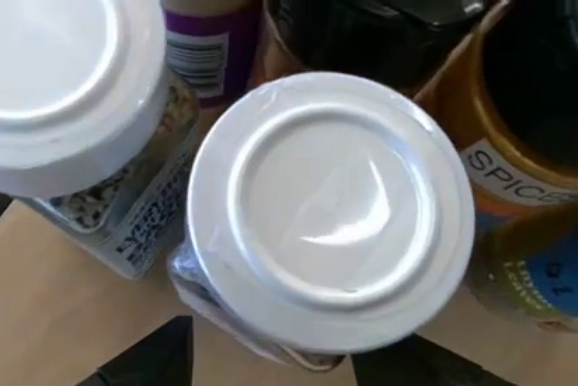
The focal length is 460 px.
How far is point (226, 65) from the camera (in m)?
0.136
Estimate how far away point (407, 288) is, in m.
0.064
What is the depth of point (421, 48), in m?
0.085
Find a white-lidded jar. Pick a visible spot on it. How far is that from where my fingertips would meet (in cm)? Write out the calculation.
Where the fingertips would meet: at (268, 336), depth ≈ 11.0 cm
White-lidded jar: at (328, 211), depth ≈ 6.6 cm
Ahead = object depth − fingertip depth = 6.6 − 11.0 = -4.4 cm
Right of the fingertips ≈ 0.5 cm
Down from the fingertips ≈ -2.6 cm
Straight-line distance = √(ahead² + right² + down²) = √((-4.4)² + 0.5² + (-2.6)²) = 5.1 cm
